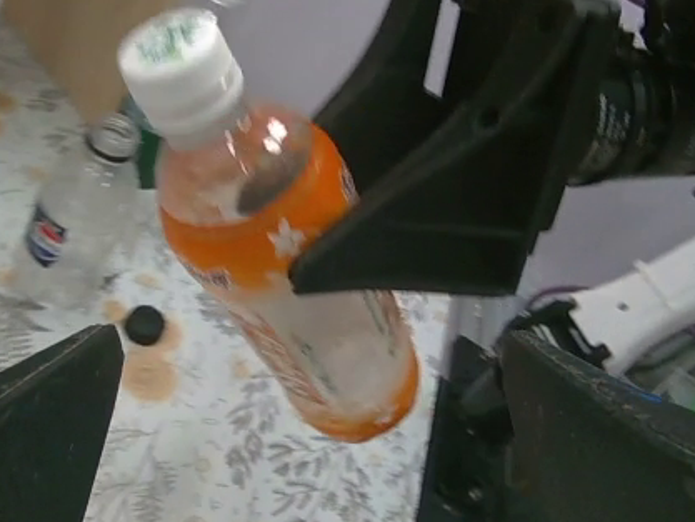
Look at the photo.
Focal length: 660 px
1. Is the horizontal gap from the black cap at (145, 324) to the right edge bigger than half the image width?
Yes.
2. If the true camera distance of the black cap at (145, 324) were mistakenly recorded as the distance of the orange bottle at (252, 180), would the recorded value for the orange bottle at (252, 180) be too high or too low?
Too high.
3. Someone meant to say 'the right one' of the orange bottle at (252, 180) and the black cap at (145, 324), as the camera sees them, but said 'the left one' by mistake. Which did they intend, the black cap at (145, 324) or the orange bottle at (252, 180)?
The orange bottle.
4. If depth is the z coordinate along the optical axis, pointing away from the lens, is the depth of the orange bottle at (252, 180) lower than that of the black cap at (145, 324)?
Yes.
